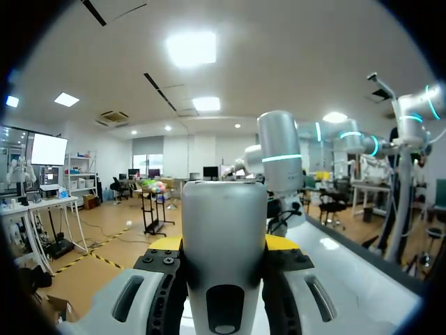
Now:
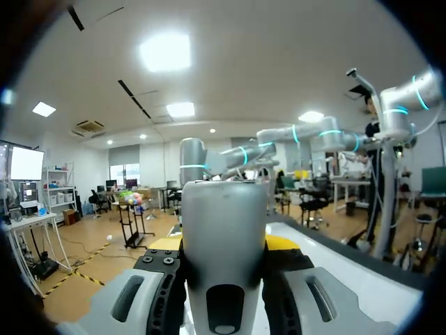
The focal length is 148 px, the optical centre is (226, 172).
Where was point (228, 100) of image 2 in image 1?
[253, 96]
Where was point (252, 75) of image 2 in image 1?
[278, 73]
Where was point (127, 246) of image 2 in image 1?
[146, 232]
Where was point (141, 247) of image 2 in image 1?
[160, 234]
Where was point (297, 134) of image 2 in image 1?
[321, 134]
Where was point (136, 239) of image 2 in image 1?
[156, 226]
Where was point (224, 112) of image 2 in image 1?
[249, 108]
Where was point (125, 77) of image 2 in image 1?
[151, 70]
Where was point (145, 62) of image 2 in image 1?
[171, 57]
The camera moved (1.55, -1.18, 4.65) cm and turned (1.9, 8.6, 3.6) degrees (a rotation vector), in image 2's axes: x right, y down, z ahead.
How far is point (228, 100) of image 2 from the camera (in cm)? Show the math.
Match in image 1: (253, 96)
Lens distortion: too large to triangulate
Depth ≈ 295.9 cm
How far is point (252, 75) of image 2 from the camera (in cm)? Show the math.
Match in image 1: (278, 73)
Lens distortion: too large to triangulate
Depth ≈ 207.7 cm
